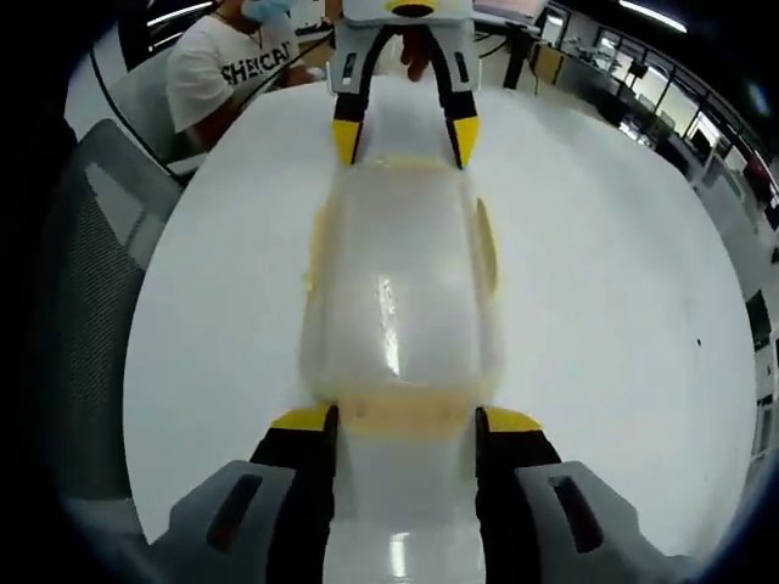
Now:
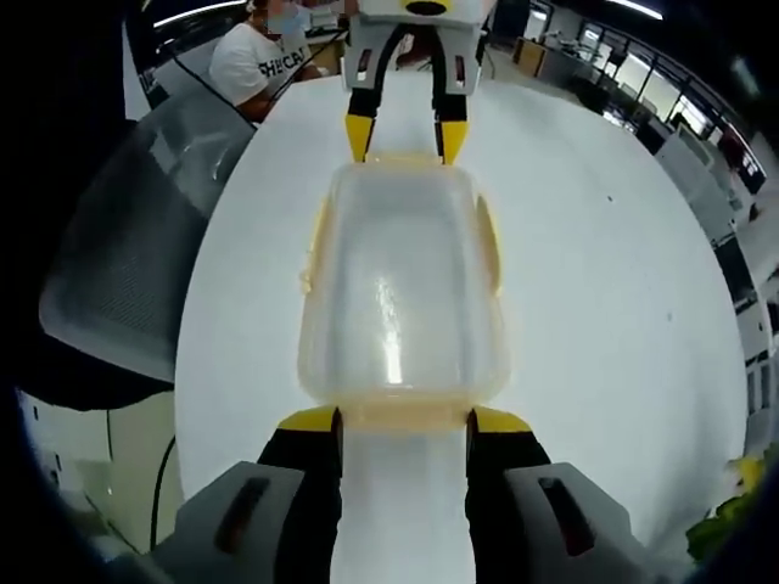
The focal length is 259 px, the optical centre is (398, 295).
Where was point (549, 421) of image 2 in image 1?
out of view
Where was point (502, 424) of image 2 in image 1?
on the gripper
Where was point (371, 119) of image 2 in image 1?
moved
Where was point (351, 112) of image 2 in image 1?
moved
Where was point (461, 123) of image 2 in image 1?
moved
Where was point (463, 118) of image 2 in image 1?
moved
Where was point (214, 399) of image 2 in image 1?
out of view
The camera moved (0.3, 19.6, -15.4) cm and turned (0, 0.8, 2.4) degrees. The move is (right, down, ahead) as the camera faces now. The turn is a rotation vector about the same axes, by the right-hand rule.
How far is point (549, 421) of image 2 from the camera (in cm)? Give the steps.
Same point in image 1: out of view, so can't triangulate
Depth ≈ 16.9 cm
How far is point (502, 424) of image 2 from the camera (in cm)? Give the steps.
Same point in image 1: it moves with the camera, so can't triangulate
Depth ≈ 8.6 cm
